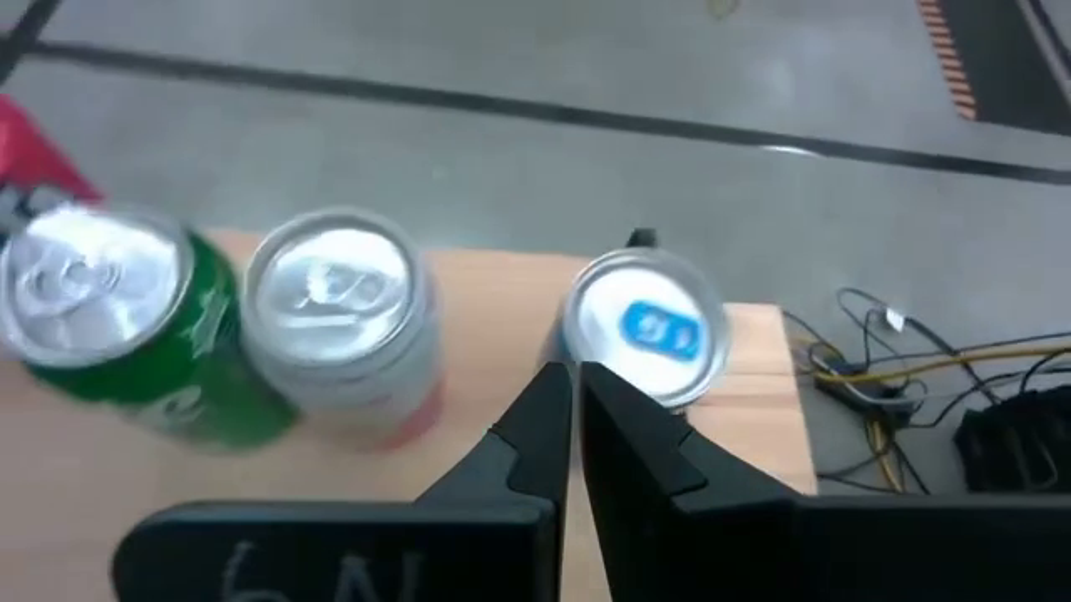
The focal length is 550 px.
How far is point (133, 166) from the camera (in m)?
1.40
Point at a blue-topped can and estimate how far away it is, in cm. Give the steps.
Location: (641, 325)
Edge pixels: (571, 290), (726, 354)
Size in pixels = sqrt((726 - 571)^2 + (354 - 290)^2) = 168 px
True size: about 5.1 cm
Depth = focal length * true size / size in pixels = 550 * 5.1 / 168 = 16.7 cm
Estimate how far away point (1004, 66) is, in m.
2.15
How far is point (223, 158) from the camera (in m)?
1.45
